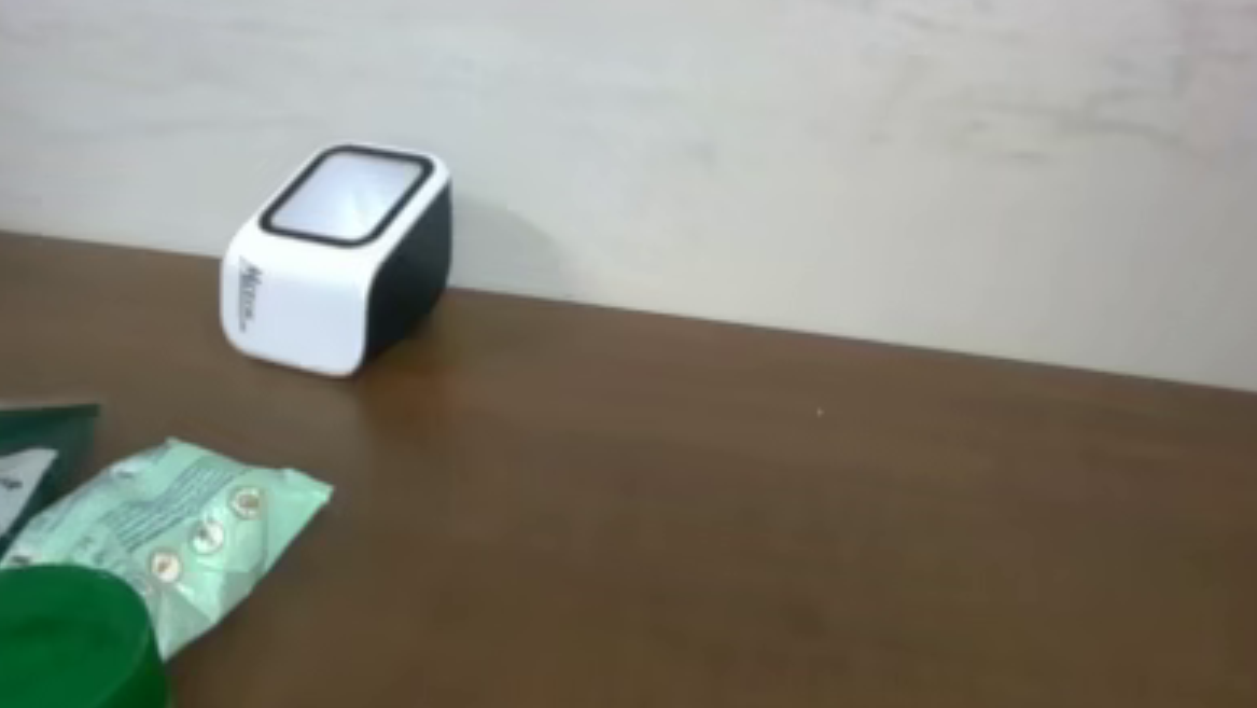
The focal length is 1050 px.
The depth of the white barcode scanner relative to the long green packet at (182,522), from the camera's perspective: farther.
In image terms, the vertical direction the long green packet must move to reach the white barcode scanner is up.
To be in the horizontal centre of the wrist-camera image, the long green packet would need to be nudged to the right.
